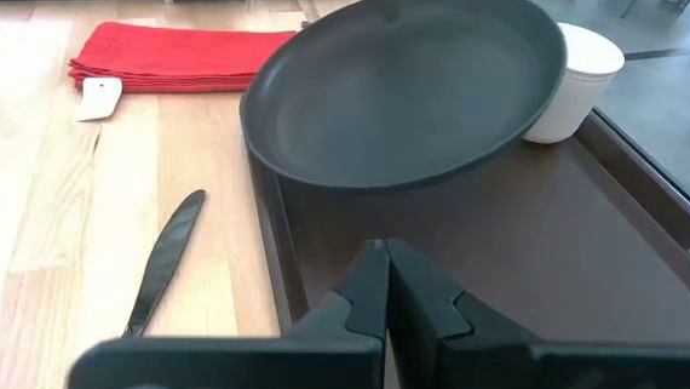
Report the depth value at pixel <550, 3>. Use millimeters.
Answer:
Roughly 2831 millimeters.
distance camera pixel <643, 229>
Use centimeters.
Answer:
Roughly 33.4 centimeters.
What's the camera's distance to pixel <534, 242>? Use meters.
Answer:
Roughly 0.318 meters.
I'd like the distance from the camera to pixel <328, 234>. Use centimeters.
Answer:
Roughly 30.3 centimeters.
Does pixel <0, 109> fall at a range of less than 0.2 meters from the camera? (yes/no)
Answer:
No.
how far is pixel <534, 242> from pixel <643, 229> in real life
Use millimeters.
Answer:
Roughly 105 millimeters.
